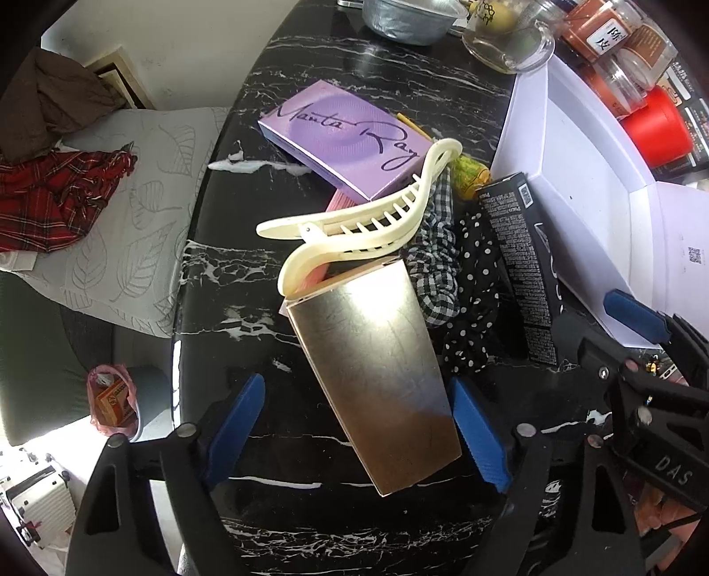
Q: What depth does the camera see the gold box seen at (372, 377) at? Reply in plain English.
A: 3.7 inches from the camera.
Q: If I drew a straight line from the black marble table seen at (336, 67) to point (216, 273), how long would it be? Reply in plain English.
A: roughly 6.9 inches
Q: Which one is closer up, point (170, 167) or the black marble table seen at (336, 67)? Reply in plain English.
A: It looks like the black marble table seen at (336, 67) is nearer.
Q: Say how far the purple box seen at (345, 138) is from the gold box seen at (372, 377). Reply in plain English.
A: Just about 4.4 inches.
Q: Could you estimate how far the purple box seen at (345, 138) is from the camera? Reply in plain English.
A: That's 4.6 inches.
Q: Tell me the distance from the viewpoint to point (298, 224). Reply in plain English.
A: That's 4.4 inches.
